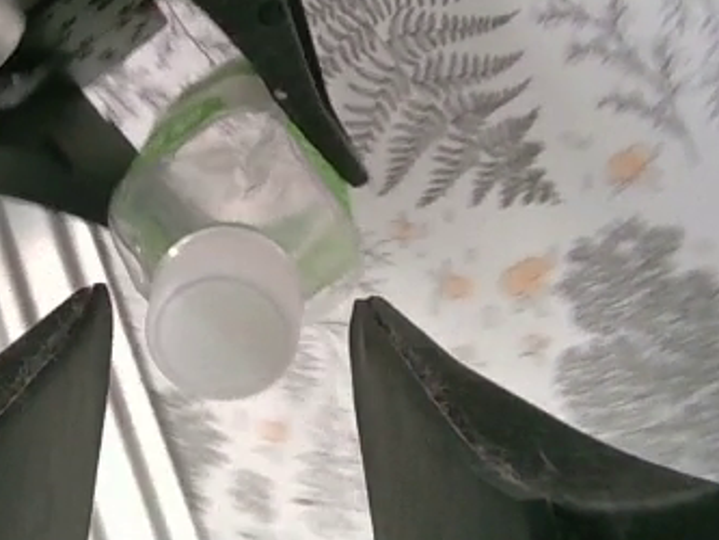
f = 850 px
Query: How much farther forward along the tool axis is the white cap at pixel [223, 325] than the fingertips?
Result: About 0.4 inches
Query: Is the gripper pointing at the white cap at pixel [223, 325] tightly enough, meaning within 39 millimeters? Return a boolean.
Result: True
